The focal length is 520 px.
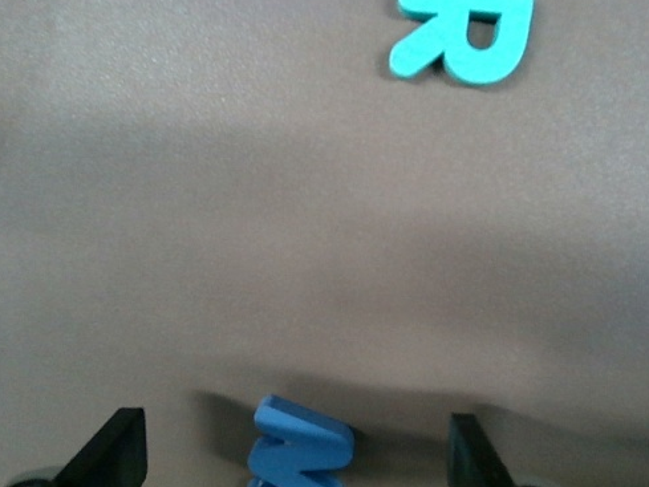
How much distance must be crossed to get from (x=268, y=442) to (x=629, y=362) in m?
0.110

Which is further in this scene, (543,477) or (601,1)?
(543,477)

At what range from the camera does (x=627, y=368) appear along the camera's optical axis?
0.476 ft

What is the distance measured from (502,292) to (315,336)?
0.057 m

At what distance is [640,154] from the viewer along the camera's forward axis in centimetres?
13.5

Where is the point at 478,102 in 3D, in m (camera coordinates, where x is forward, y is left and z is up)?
(0.139, -0.042, 0.038)

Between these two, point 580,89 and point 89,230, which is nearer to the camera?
point 580,89

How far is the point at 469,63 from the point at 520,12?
17 mm

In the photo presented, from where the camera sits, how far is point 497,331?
0.489 feet

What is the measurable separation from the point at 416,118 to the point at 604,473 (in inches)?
4.68

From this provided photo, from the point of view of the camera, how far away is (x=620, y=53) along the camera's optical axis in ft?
0.433

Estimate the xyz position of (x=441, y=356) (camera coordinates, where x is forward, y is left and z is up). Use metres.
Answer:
(0.153, -0.035, -0.034)

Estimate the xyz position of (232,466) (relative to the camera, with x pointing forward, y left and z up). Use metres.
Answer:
(0.169, 0.030, -0.074)

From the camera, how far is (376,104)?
5.64 inches

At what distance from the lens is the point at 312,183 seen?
0.149 metres

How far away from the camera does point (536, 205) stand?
14.1 cm

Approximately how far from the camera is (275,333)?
159 millimetres

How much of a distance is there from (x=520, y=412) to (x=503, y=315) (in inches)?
1.20

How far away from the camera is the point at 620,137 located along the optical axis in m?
0.135

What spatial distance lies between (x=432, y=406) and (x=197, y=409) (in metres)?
0.075

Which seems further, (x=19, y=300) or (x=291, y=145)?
(x=19, y=300)
